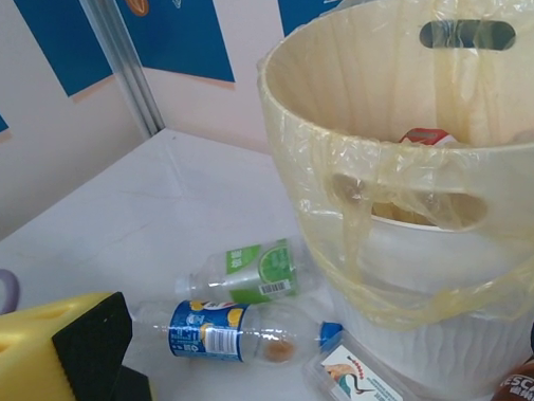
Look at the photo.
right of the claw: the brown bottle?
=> yes
